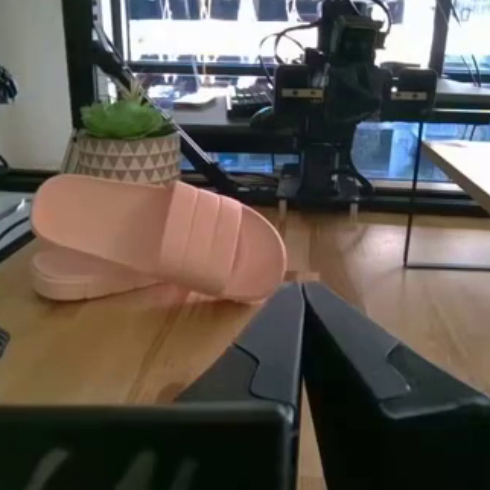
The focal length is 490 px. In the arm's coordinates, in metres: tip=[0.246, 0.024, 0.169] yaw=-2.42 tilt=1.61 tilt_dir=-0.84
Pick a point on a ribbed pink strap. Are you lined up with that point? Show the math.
Ribbed pink strap: at (204, 221)
Where the gripper would land, going straight down: below the image
Offset right in the image ≈ -0.057 m
Offset up in the image ≈ 0.334 m
Image right, in the arm's axes = (cos(yaw), sin(yaw)) = (cos(-2.42), sin(-2.42)) = (-0.751, -0.661)
Image up, in the arm's axes = (-sin(yaw), cos(yaw)) = (0.661, -0.751)
Move = offset right * image right + offset up * image up = -0.057 * (-0.751, -0.661) + 0.334 * (0.661, -0.751) = (0.264, -0.213) m
Goal = tip + move = (0.246, 0.024) + (0.264, -0.213) = (0.510, -0.189) m
Length of the move = sqrt(0.264^2 + (-0.213)^2) = 0.339 m
Lined up (within 0.02 m)? 0.339 >= 0.02, so no
